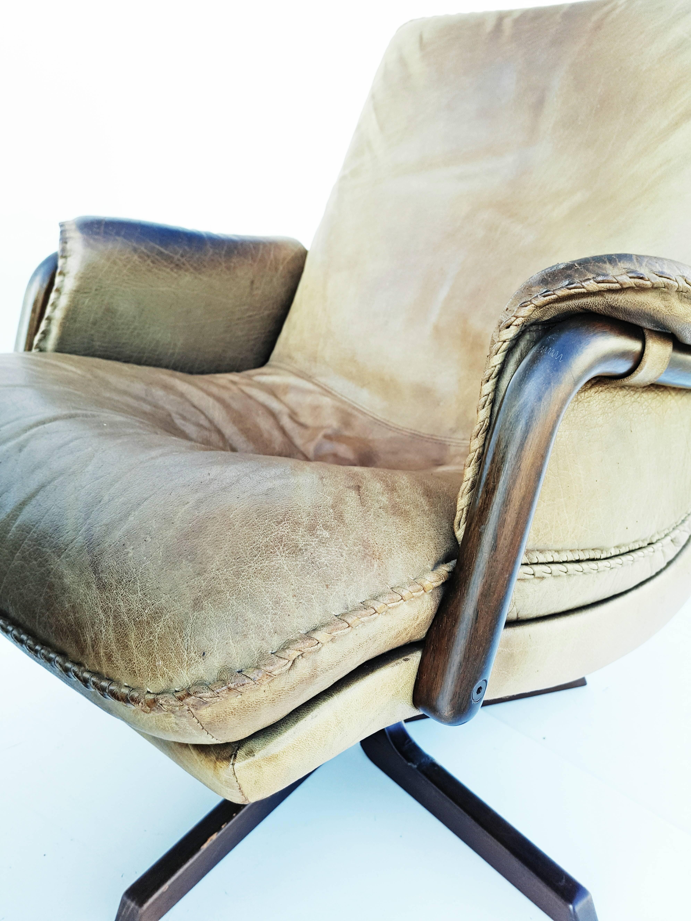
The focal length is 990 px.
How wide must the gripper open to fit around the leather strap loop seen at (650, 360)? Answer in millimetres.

About 21 mm.

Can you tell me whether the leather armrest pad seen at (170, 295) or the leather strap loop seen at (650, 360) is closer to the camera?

The leather strap loop.

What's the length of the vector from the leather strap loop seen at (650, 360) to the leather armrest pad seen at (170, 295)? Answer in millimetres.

About 642 mm.

